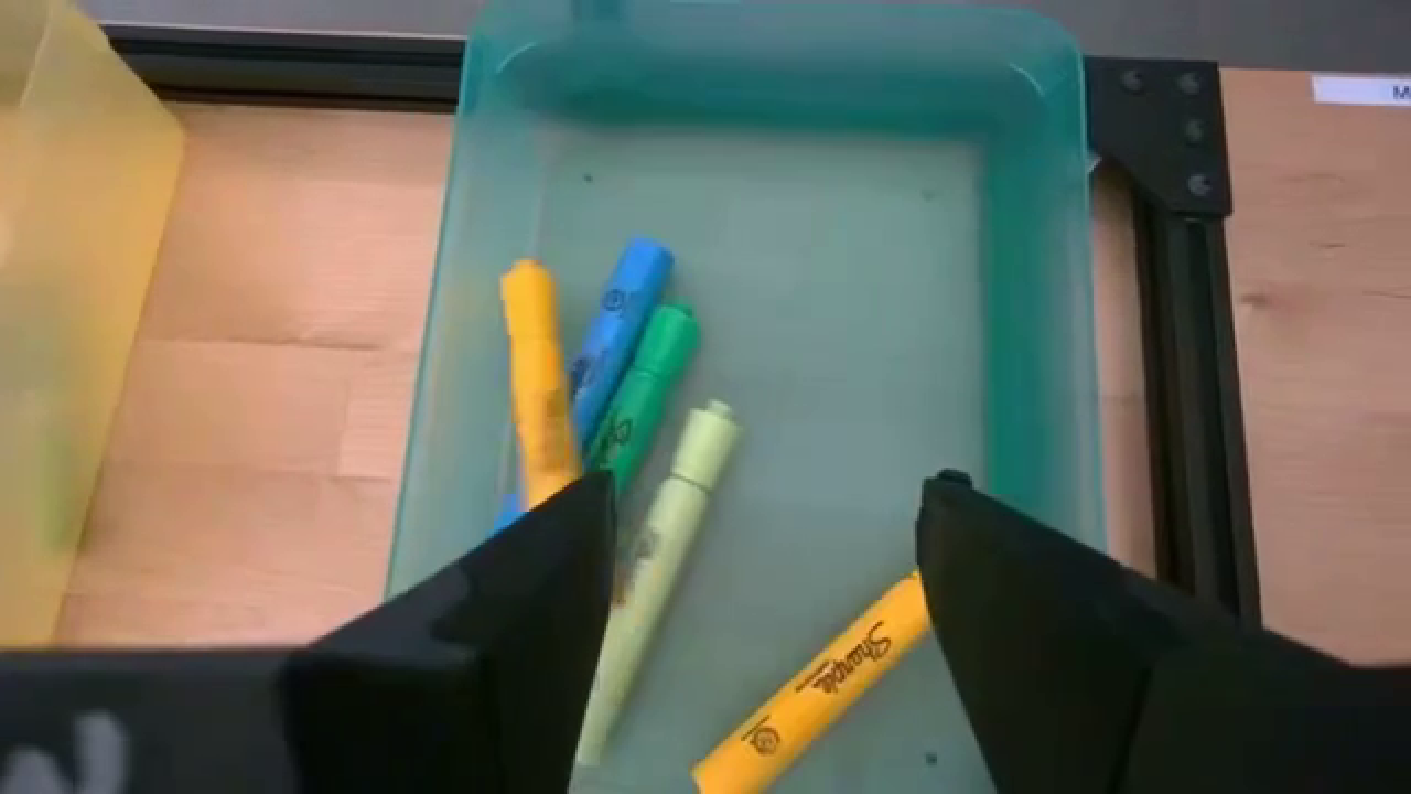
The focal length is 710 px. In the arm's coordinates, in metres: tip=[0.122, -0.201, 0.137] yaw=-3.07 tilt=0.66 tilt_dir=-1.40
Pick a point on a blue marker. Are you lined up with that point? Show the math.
Blue marker: at (622, 309)
Where the gripper would land, going straight down: (762, 567)
Error right in the picture ≈ -0.043 m
Error up in the picture ≈ 0.081 m
Picture right, in the arm's axes = (cos(yaw), sin(yaw)) = (cos(-3.07), sin(-3.07)) = (-0.997, -0.072)
Picture up, in the arm's axes = (-sin(yaw), cos(yaw)) = (0.072, -0.997)
Move = error right · picture right + error up · picture up = -0.043 · (-0.997, -0.072) + 0.081 · (0.072, -0.997) = (0.049, -0.078) m
Goal = tip + move = (0.122, -0.201) + (0.049, -0.078) = (0.171, -0.279) m
Distance to move = √(0.049² + (-0.078)²) = 0.092 m
Lined up (within 0.02 m)? 0.092 ≥ 0.02, so no
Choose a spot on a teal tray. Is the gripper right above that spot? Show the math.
Teal tray: at (1004, 331)
Where the gripper would land, going straight down: (762, 567)
Error right in the picture ≈ 0.080 m
Error up in the picture ≈ 0.072 m
Picture right, in the arm's axes = (cos(yaw), sin(yaw)) = (cos(-3.07), sin(-3.07)) = (-0.997, -0.072)
Picture up, in the arm's axes = (-sin(yaw), cos(yaw)) = (0.072, -0.997)
Move = error right · picture right + error up · picture up = 0.080 · (-0.997, -0.072) + 0.072 · (0.072, -0.997) = (-0.075, -0.078) m
Goal = tip + move = (0.122, -0.201) + (-0.075, -0.078) = (0.047, -0.279) m
Distance to move = √((-0.075)² + (-0.078)²) = 0.108 m
Lined up (within 0.02 m)? 0.108 ≥ 0.02, so no
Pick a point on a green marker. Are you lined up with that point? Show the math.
Green marker: at (642, 395)
Where the gripper would land, going straight down: (762, 567)
Error right in the picture ≈ -0.037 m
Error up in the picture ≈ 0.054 m
Picture right, in the arm's axes = (cos(yaw), sin(yaw)) = (cos(-3.07), sin(-3.07)) = (-0.997, -0.072)
Picture up, in the arm's axes = (-sin(yaw), cos(yaw)) = (0.072, -0.997)
Move = error right · picture right + error up · picture up = -0.037 · (-0.997, -0.072) + 0.054 · (0.072, -0.997) = (0.041, -0.051) m
Goal = tip + move = (0.122, -0.201) + (0.041, -0.051) = (0.163, -0.252) m
Distance to move = √(0.041² + (-0.051)²) = 0.065 m
Lined up (within 0.02 m)? 0.065 ≥ 0.02, so no
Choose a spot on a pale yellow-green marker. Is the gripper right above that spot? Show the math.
Pale yellow-green marker: at (669, 530)
Where the gripper would land, going straight down: (762, 567)
Error right in the picture ≈ -0.029 m
Error up in the picture ≈ 0.011 m
Picture right, in the arm's axes = (cos(yaw), sin(yaw)) = (cos(-3.07), sin(-3.07)) = (-0.997, -0.072)
Picture up, in the arm's axes = (-sin(yaw), cos(yaw)) = (0.072, -0.997)
Move = error right · picture right + error up · picture up = -0.029 · (-0.997, -0.072) + 0.011 · (0.072, -0.997) = (0.030, -0.009) m
Goal = tip + move = (0.122, -0.201) + (0.030, -0.009) = (0.152, -0.210) m
Distance to move = √(0.030² + (-0.009)²) = 0.031 m
Lined up (within 0.02 m)? 0.031 ≥ 0.02, so no
